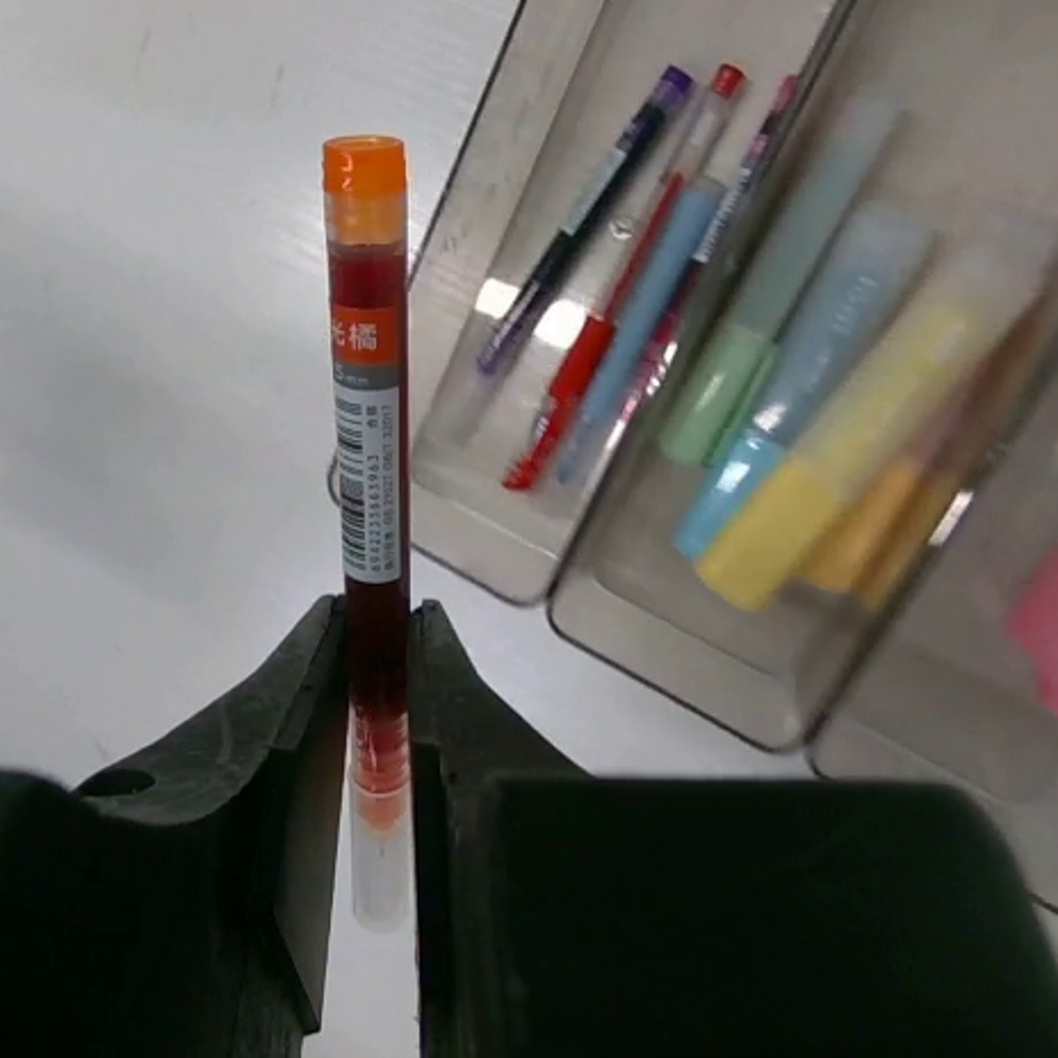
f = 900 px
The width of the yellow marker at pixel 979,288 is 2.4 cm.
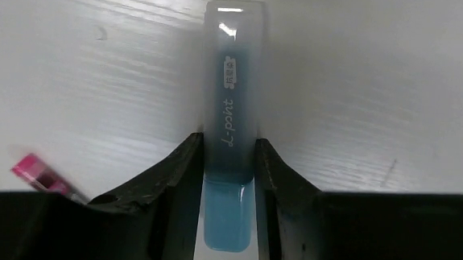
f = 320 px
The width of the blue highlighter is 2.3 cm.
